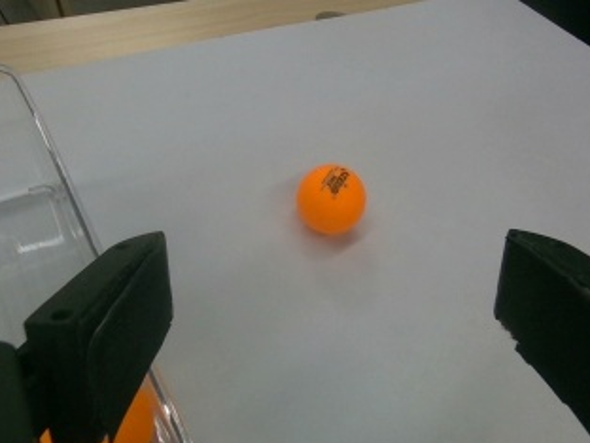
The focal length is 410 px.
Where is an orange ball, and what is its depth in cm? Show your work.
Position in the image: (331, 199)
Endpoints: (331, 165), (331, 235)
Span in the image = 235 - 165 = 70 px
Actual span ≈ 3.9 cm
Distance = focal length · actual span / span in the image = 410 · 3.9 / 70 = 22.8 cm
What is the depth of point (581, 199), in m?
0.31
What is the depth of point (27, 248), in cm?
20.9
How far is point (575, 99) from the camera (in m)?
0.40
